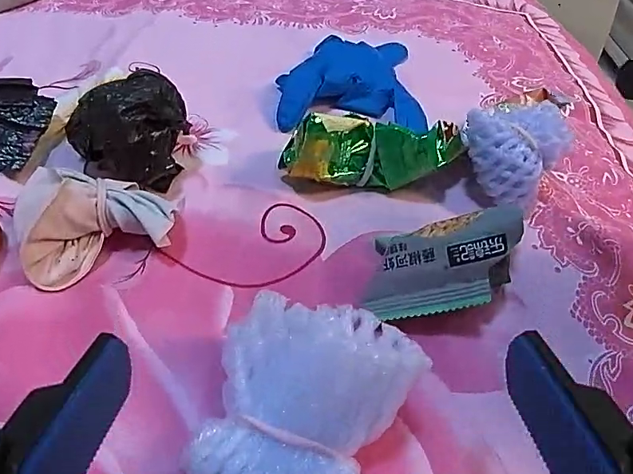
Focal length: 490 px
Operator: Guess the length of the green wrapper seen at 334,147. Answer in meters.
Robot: 0.098 m
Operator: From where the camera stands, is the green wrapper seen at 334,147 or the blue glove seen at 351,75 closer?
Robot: The green wrapper
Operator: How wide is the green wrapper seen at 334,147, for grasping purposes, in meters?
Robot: 0.038 m
